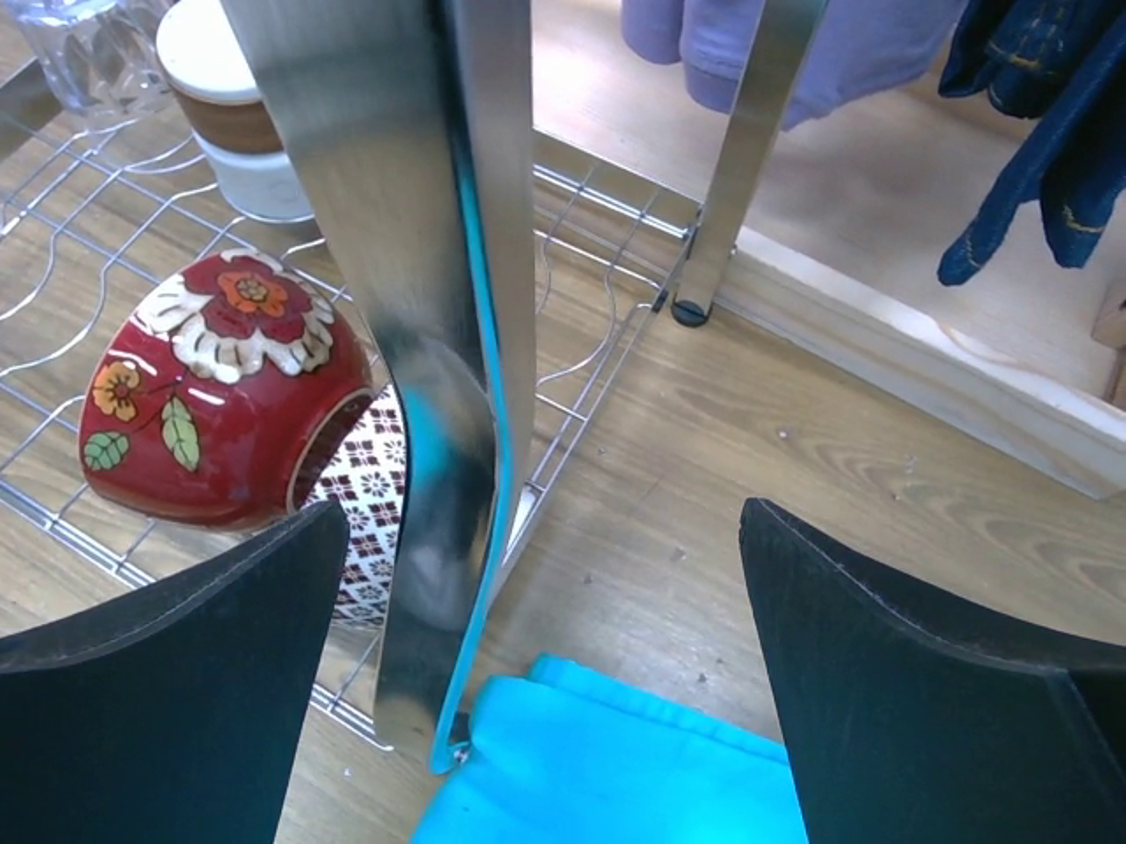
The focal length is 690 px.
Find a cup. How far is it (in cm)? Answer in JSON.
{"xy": [229, 391], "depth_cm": 22.7}
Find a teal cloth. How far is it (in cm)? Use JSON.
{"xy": [581, 756], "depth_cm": 26.9}
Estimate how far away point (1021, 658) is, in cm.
6.5
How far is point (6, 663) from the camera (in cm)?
6.9
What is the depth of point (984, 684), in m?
0.062
